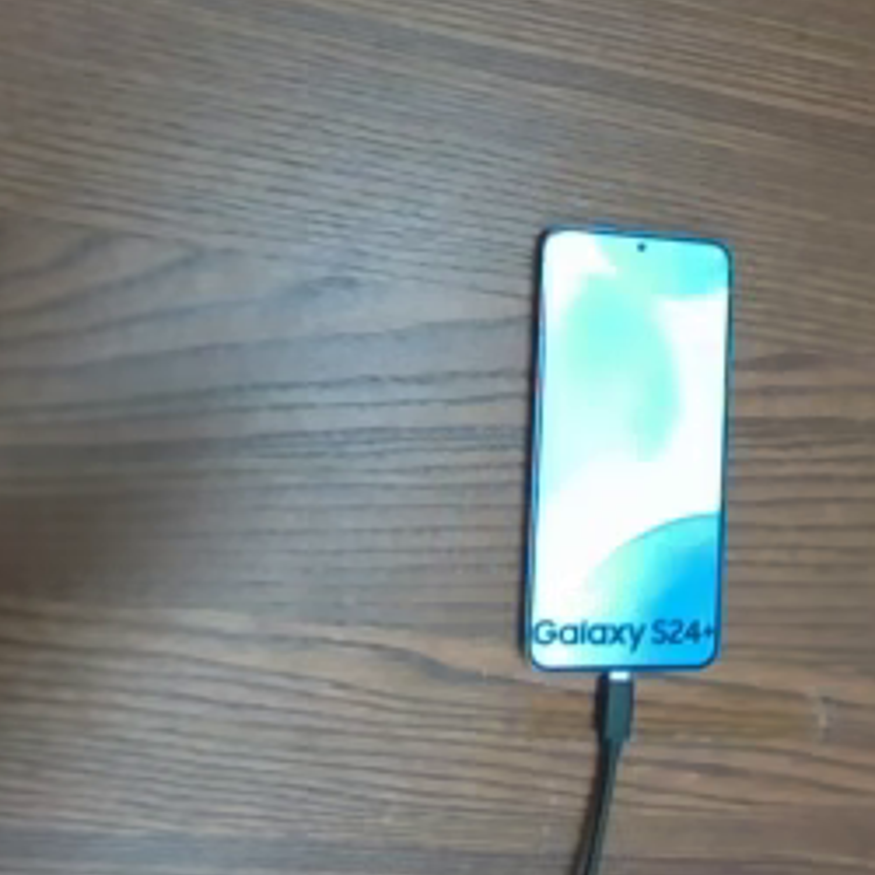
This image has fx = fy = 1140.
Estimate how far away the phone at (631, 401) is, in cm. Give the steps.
Physical size ≈ 15.5 cm
Edge pixels: (621, 665), (638, 235)
Apparent size = √((638 − 621)² + (665 − 235)²) = 430 px
Distance = focal length × physical size / apparent size = 1140 × 15.5 / 430 = 41.1 cm
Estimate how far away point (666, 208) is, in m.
0.431
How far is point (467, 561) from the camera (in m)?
0.402
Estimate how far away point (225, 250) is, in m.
0.386
